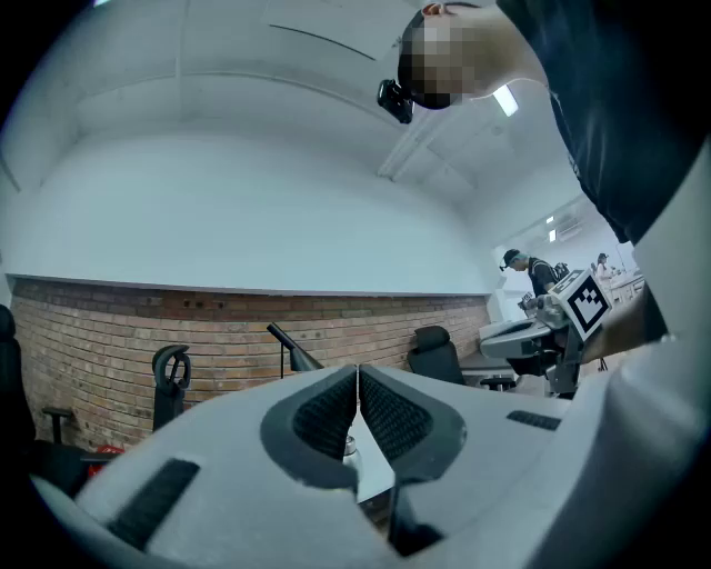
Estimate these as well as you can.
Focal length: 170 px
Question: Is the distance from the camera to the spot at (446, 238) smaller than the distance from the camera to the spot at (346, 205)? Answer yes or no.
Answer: no

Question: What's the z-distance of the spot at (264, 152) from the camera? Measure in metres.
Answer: 1.056 m

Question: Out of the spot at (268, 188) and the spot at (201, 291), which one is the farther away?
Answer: the spot at (268, 188)

